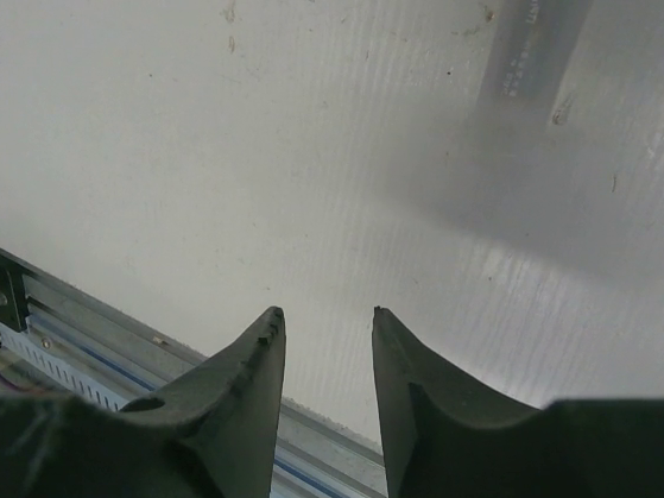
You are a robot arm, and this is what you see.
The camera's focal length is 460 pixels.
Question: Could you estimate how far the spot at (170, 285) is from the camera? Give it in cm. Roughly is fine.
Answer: about 30 centimeters

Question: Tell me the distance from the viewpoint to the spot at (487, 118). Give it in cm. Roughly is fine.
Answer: about 17 centimeters

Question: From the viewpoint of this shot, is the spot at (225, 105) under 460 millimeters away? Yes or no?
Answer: yes

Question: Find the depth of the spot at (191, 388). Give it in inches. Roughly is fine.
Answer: about 3 inches

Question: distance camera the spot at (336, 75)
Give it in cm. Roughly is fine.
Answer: about 20 centimeters

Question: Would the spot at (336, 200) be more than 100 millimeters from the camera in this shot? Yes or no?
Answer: yes

